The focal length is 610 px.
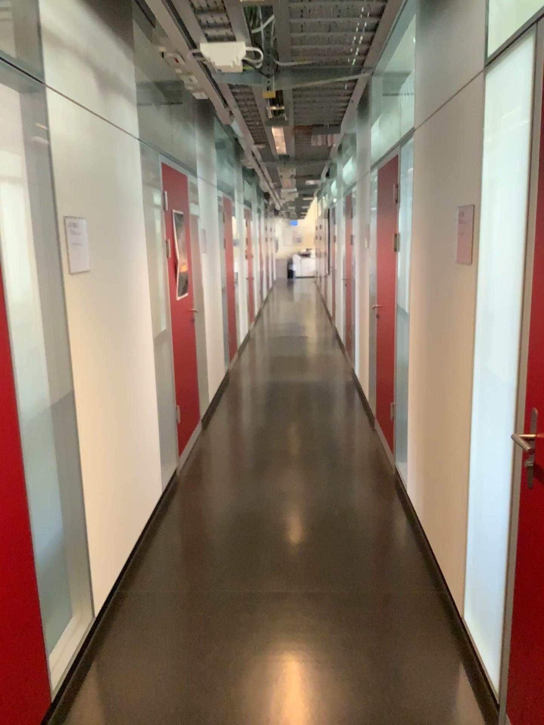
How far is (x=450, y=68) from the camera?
2.44 meters

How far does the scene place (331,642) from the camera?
2428mm

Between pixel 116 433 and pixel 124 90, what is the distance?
1702 millimetres

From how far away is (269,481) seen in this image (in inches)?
160

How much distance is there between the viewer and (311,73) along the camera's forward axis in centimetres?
267

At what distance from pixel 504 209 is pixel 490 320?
1.14ft

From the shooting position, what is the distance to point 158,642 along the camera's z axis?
2.45 meters

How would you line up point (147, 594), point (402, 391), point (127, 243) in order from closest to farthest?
point (147, 594), point (127, 243), point (402, 391)

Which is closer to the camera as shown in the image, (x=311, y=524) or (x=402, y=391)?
(x=311, y=524)

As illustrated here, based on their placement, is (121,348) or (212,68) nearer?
(212,68)

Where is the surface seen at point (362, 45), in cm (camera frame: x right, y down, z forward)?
(34, -116, 227)

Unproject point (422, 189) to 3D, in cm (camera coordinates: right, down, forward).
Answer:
(76, -83, 307)

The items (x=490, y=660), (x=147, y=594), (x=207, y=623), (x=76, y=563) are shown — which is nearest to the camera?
(x=490, y=660)

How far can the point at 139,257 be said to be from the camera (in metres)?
3.36

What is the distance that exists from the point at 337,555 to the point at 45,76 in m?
2.49

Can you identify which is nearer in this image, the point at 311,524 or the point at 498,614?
the point at 498,614

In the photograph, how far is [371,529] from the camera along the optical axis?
337 centimetres

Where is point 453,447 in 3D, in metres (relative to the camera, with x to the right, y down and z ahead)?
(0.76, 0.39, 2.52)

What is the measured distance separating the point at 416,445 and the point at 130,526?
1.57m

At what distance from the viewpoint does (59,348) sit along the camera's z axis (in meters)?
2.24

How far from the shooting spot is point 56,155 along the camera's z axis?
2.18 meters

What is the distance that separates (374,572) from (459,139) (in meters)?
1.99

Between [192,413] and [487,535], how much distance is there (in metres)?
3.10
